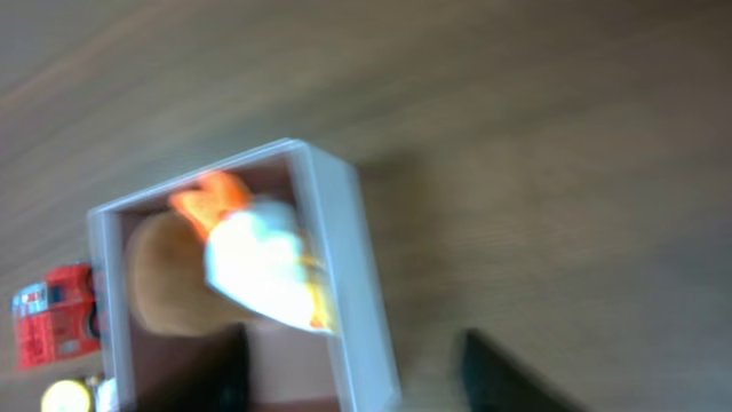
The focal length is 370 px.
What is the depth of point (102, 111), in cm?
43.8
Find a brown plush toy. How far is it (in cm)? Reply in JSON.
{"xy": [178, 308], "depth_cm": 27.7}
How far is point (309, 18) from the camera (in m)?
0.35
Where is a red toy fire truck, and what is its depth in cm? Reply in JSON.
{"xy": [54, 304], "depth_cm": 35.1}
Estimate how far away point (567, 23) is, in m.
0.27
